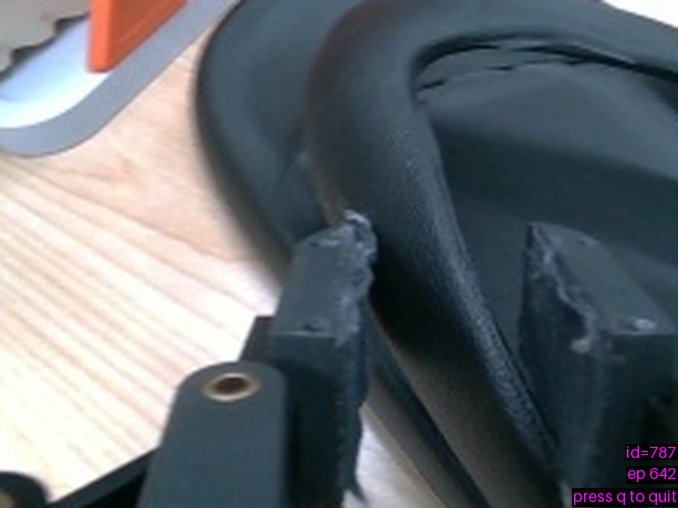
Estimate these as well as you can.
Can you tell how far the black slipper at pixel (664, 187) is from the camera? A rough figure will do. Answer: 6 inches
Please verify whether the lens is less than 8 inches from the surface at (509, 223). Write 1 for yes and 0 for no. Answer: 1
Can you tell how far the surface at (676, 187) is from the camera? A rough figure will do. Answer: 6 inches
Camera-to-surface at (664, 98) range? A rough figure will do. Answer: 7 inches
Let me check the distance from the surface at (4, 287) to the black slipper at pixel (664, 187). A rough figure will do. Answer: 7 inches
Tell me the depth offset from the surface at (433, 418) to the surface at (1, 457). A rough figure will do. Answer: 2 inches
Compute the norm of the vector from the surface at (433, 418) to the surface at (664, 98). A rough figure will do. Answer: 5 inches
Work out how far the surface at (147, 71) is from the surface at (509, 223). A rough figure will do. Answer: 5 inches
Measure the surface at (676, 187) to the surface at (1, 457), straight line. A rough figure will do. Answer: 7 inches
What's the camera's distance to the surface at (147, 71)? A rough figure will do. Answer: 8 inches
